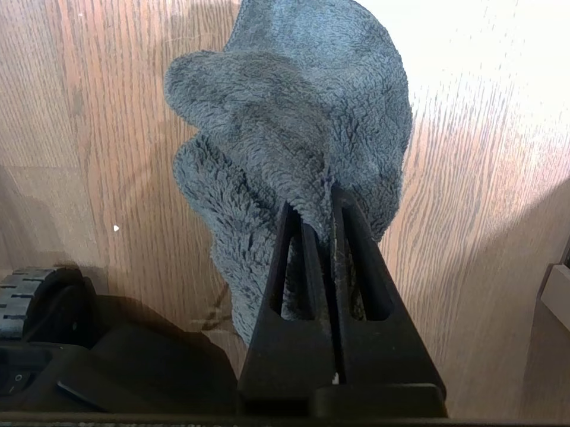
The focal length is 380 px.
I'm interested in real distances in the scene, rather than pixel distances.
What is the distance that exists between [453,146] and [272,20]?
0.345 meters

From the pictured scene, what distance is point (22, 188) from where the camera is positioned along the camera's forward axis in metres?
0.503

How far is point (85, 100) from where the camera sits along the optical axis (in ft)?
1.490

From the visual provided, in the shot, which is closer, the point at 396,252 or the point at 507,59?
the point at 507,59

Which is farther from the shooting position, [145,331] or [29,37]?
[145,331]

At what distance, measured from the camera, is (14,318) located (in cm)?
43.5

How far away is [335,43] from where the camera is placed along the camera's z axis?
0.576ft

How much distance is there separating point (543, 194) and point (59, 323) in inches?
24.98

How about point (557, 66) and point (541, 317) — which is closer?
point (557, 66)

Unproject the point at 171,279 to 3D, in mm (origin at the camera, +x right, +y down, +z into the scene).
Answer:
(-162, 94, 548)

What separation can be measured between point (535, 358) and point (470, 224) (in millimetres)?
257

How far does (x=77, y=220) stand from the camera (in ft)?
1.701

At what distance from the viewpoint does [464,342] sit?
1.878 ft

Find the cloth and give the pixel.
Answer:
(293, 119)

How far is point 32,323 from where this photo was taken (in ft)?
1.475

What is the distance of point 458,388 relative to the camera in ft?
1.994

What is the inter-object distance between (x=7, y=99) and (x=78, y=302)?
0.898ft

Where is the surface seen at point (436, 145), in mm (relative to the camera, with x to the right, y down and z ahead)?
(183, -82, 462)
